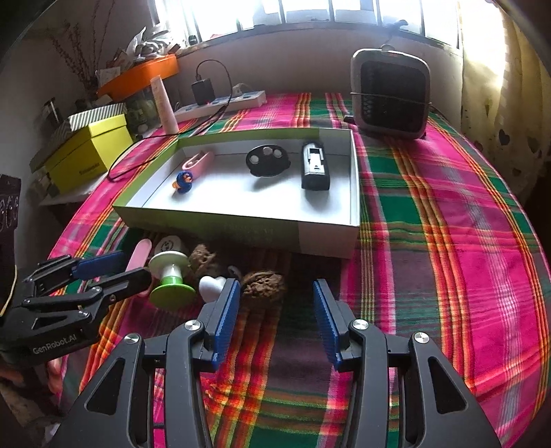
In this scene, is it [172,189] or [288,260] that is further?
[172,189]

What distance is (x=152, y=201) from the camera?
0.231m

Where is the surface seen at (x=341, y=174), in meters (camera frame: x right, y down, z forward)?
(0.070, -0.058, 0.205)

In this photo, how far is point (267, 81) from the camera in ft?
1.701

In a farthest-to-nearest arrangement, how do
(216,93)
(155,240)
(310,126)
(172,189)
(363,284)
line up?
1. (216,93)
2. (310,126)
3. (172,189)
4. (155,240)
5. (363,284)

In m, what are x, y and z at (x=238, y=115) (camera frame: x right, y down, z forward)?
(-0.074, -0.242, 0.393)

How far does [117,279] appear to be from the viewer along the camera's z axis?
0.380 feet

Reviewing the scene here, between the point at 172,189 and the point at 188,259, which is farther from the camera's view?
the point at 172,189

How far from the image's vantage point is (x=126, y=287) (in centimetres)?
11.6

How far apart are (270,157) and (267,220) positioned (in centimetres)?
10.9

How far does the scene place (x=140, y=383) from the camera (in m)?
0.047

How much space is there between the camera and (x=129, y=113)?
1.558 ft

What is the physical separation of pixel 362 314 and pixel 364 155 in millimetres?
190

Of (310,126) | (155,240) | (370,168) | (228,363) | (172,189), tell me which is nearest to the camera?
(228,363)

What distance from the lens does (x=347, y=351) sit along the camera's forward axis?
6.8 centimetres

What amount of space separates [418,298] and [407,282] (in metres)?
0.015

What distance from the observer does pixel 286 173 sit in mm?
220

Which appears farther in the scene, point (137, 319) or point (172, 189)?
point (172, 189)

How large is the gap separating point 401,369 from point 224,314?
80mm

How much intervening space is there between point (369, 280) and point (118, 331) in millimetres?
201

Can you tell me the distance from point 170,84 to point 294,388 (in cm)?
79.7

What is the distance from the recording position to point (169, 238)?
0.162 meters

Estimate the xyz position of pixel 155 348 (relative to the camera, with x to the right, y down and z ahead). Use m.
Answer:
(-0.047, 0.046, 0.065)
